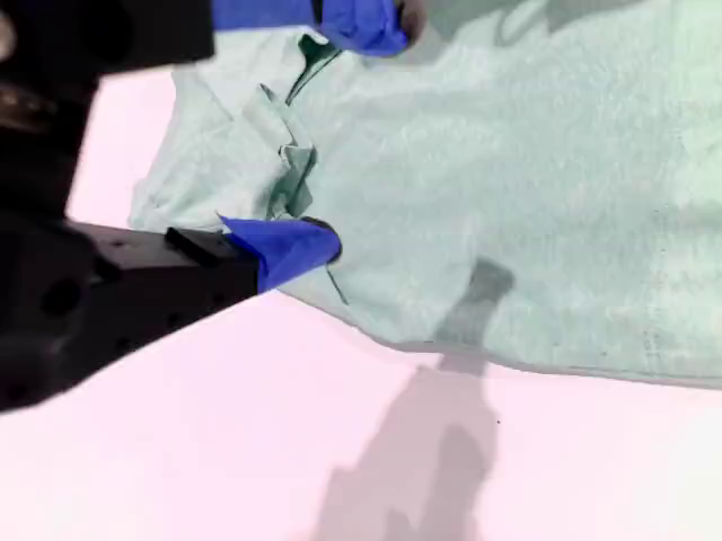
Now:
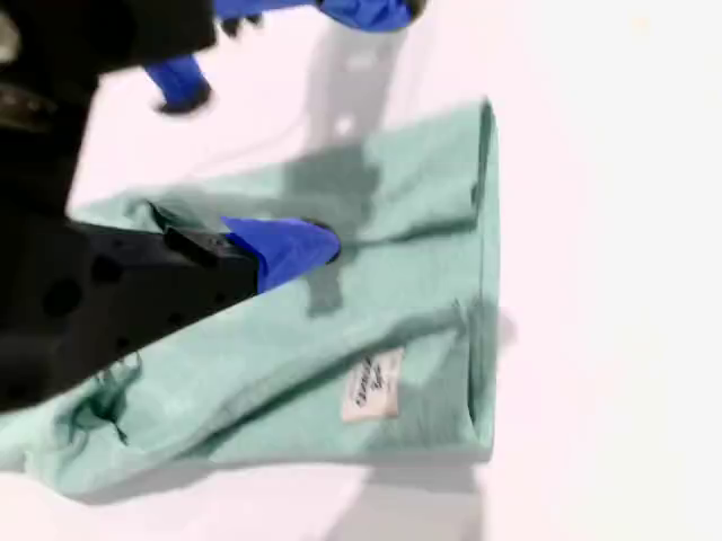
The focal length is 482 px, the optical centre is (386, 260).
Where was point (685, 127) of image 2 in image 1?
out of view
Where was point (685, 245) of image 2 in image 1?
out of view
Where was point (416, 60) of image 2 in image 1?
out of view
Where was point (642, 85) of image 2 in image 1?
out of view
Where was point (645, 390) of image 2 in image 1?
out of view
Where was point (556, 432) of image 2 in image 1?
out of view
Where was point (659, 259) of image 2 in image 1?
out of view
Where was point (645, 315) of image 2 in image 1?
out of view
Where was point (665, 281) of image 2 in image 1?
out of view
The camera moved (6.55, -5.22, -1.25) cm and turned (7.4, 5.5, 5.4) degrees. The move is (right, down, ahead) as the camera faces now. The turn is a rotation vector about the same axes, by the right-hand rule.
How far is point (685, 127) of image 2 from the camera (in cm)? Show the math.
Match in image 1: out of view, so can't triangulate
Depth by eye ≈ 14.3 cm
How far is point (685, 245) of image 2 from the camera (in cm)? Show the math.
Match in image 1: out of view, so can't triangulate
Depth by eye ≈ 12.9 cm
